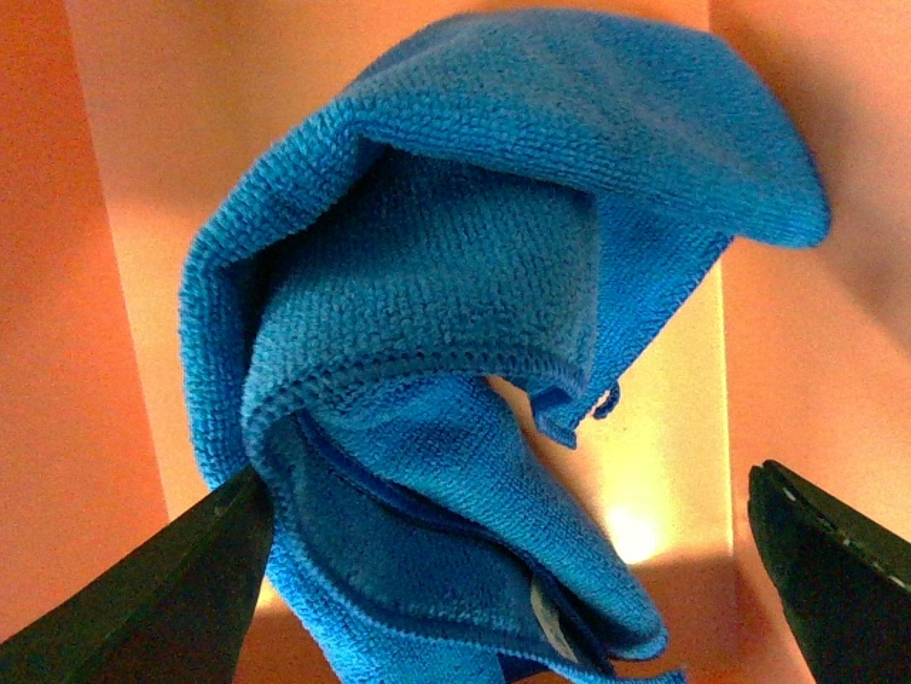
Compared to the salmon-pink bin at (116, 284), does the blue towel at (471, 328) lie to the left or the right in this wrist-camera image?
right
Would the fingertips undershoot the level of the salmon-pink bin at (116, 284) were the gripper moved 300 mm forward along its axis? (yes/no)
no
In camera depth, does carrying the blue towel at (471, 328) to the salmon-pink bin at (116, 284) take it farther from the lens or closer to the lens?
farther
